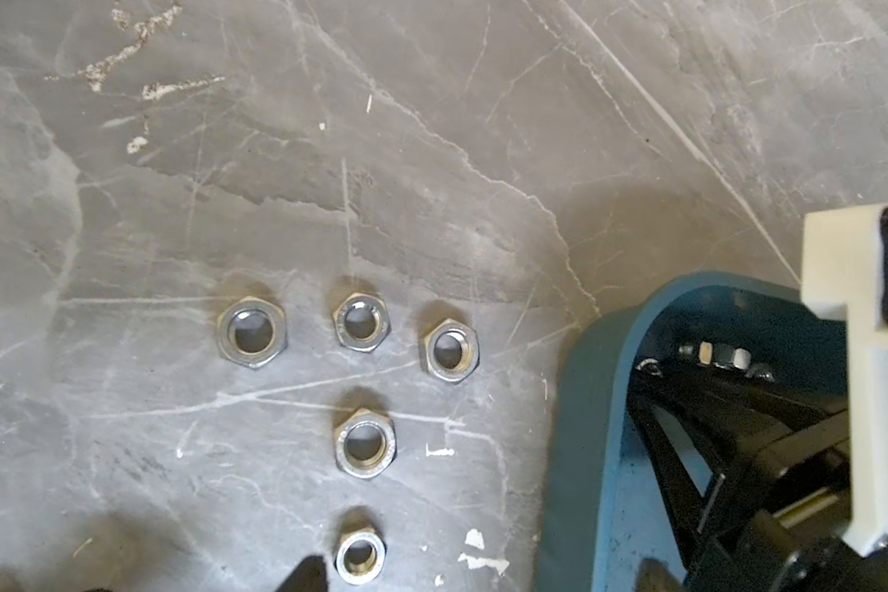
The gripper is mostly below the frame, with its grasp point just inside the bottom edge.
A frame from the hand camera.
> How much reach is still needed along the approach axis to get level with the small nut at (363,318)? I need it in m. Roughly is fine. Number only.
0.12
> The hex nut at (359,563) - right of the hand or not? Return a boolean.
false
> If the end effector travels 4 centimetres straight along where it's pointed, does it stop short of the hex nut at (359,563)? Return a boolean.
true
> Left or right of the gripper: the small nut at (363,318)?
left
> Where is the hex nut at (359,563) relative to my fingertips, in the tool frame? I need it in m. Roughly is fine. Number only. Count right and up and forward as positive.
-0.05, -0.09, 0.07
